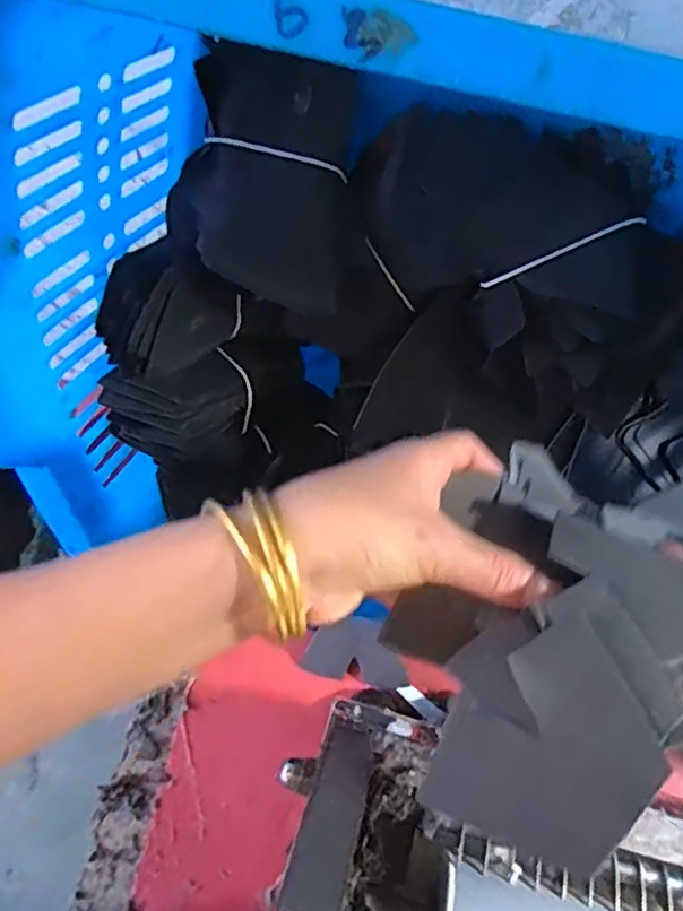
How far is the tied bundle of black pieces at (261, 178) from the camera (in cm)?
38.4
